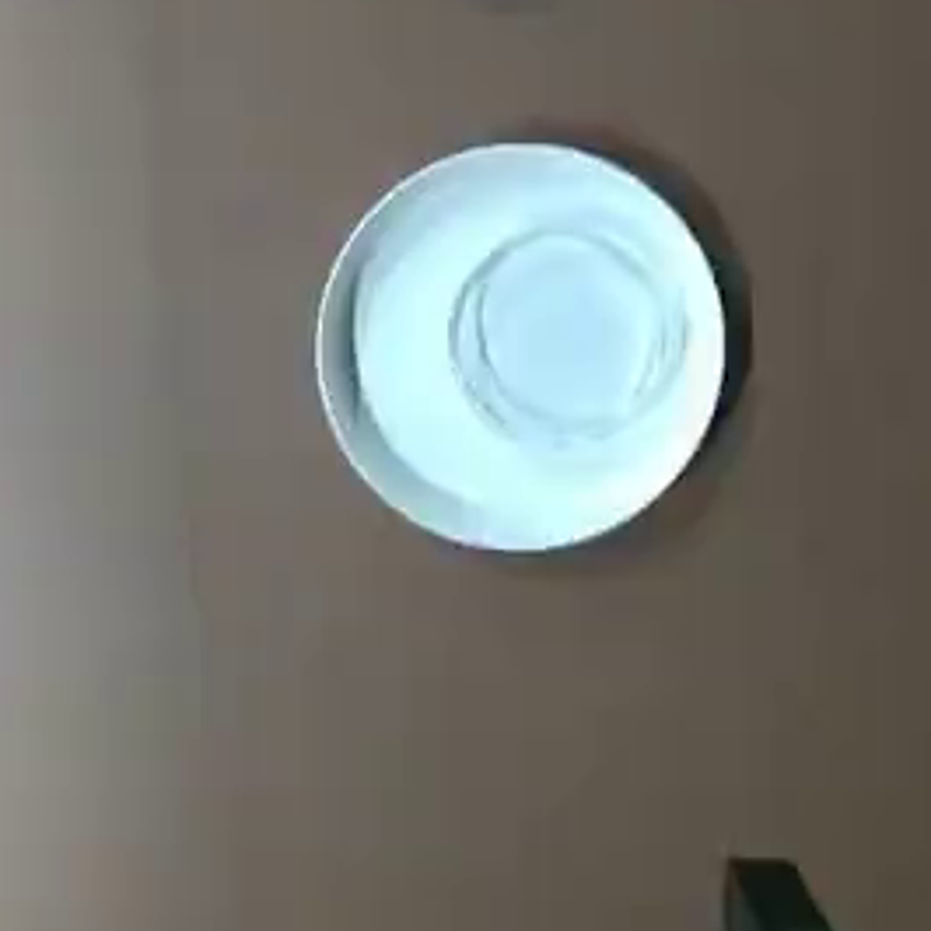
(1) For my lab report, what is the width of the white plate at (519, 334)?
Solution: 183 millimeters.
